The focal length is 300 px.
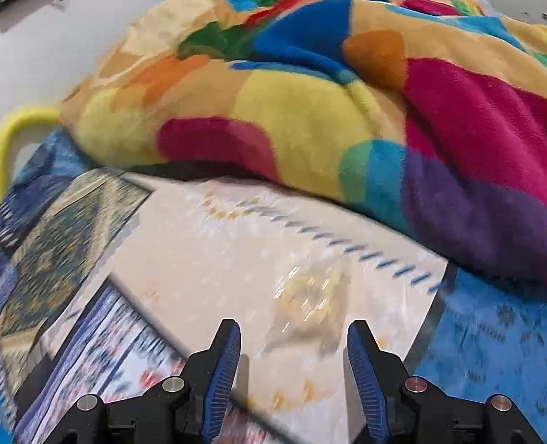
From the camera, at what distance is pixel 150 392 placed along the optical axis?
68mm

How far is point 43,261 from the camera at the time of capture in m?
0.243

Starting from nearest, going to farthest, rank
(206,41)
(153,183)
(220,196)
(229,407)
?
1. (229,407)
2. (220,196)
3. (153,183)
4. (206,41)

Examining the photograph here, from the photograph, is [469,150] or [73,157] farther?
[73,157]

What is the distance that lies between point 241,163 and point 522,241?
0.217 meters

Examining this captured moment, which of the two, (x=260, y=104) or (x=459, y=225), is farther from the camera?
(x=260, y=104)

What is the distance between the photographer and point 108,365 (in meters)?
0.151

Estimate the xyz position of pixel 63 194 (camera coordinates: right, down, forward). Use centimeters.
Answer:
(-27.0, -4.3, 31.1)

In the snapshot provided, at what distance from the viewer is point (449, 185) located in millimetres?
165

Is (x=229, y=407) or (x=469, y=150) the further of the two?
(x=469, y=150)

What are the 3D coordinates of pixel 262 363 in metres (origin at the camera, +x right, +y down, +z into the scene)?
(-0.006, 0.069, 0.133)

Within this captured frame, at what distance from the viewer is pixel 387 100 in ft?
0.639

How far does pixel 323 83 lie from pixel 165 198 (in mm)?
157

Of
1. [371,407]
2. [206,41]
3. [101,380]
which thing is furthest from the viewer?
[206,41]

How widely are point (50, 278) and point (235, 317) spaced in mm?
208

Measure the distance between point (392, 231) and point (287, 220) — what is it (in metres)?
0.075

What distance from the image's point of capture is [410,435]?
0.177 feet

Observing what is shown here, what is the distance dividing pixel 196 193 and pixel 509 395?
23.7 centimetres

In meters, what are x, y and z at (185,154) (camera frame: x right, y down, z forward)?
(-0.083, -0.065, 0.269)

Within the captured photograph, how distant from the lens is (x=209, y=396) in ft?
0.232

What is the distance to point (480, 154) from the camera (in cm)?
14.8

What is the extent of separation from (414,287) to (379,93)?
0.146 meters

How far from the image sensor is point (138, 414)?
5.9cm
